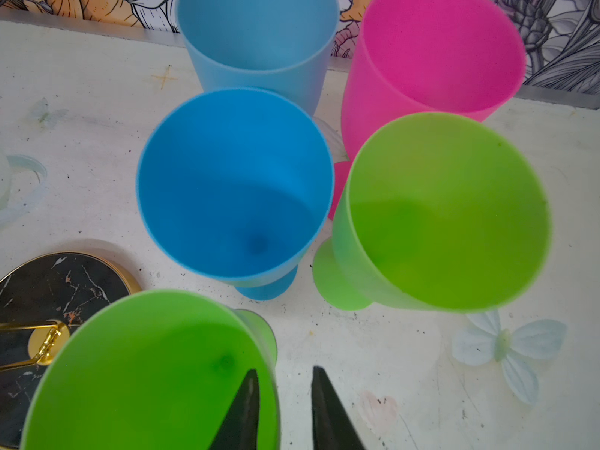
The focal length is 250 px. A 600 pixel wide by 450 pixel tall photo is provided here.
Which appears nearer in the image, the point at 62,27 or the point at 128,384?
the point at 128,384

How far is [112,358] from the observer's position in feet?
0.319

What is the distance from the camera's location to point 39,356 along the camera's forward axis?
0.646 feet

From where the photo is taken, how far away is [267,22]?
171 mm

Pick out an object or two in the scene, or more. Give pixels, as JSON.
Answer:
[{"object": "green wine glass", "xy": [150, 374]}, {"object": "pink glass", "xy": [435, 58]}, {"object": "light blue glass", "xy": [259, 47]}]

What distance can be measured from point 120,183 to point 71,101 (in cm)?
13.2

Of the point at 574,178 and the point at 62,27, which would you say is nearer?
the point at 574,178

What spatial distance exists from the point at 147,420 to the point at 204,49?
190 millimetres

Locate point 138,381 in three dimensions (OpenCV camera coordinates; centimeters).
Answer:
(-7.7, 7.0, 11.3)

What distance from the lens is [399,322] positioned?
0.253 metres

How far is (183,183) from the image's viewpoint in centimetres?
12.7

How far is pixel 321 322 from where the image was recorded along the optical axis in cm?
24.6

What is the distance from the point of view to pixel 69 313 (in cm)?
21.2

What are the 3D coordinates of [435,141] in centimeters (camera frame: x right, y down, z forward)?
(6.7, -3.9, 13.3)

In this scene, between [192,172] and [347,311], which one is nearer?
[192,172]

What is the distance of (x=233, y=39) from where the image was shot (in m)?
0.168

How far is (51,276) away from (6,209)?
11.3 centimetres

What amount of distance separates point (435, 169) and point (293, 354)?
0.618ft
